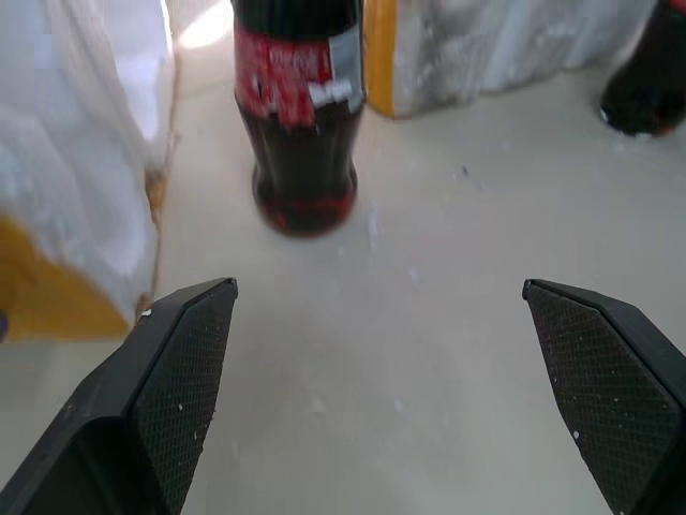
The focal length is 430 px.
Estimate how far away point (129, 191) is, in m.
0.21
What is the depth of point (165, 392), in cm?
6.5
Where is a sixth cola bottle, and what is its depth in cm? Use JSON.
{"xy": [298, 47], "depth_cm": 15.2}
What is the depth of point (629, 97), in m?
0.28
